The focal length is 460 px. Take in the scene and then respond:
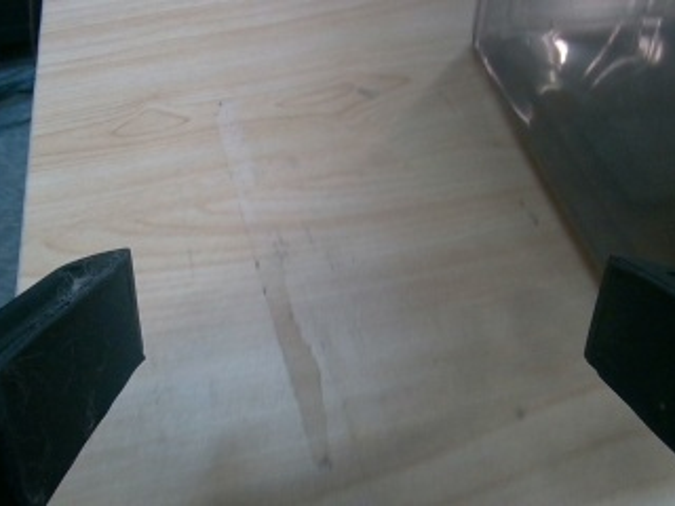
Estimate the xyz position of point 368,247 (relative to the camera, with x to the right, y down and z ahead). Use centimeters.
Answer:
(1.0, -0.2, 15.7)

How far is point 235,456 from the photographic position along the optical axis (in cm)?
11.9

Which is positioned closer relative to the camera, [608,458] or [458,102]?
[608,458]

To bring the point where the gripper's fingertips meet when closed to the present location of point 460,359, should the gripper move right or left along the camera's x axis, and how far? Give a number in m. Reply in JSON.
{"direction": "right", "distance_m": 0.031}

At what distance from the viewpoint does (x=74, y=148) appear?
0.595ft

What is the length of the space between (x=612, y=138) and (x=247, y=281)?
0.16 meters

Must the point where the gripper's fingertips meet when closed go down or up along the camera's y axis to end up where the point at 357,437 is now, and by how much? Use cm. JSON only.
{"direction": "down", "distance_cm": 4.2}

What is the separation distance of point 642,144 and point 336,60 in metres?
0.14

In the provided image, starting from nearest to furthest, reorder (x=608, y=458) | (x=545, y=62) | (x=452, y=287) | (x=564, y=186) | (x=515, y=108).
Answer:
(x=608, y=458)
(x=452, y=287)
(x=564, y=186)
(x=515, y=108)
(x=545, y=62)

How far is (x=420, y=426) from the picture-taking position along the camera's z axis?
0.12 metres

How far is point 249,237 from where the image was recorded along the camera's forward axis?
159mm

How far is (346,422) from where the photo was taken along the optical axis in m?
0.12

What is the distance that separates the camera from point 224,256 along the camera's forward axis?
0.505 ft

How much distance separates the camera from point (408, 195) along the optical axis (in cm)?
17.1

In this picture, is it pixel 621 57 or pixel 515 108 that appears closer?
pixel 515 108

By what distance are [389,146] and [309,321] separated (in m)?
0.08

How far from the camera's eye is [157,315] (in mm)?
141

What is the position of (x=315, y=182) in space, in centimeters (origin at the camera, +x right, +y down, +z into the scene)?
(-0.9, -2.7, 17.4)

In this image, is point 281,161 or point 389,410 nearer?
point 389,410

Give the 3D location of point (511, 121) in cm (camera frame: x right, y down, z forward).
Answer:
(7.3, -5.5, 19.5)

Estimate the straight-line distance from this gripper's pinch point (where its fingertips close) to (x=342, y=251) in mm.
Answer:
43

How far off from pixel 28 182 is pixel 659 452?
8.82 inches

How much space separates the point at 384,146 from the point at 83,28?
0.573 ft

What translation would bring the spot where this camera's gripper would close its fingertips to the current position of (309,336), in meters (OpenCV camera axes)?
(-0.014, 0.018, 0.024)

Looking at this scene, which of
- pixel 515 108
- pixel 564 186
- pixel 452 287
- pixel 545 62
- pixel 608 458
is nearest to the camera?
pixel 608 458

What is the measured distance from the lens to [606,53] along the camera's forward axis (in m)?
0.22

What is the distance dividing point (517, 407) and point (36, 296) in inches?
4.65
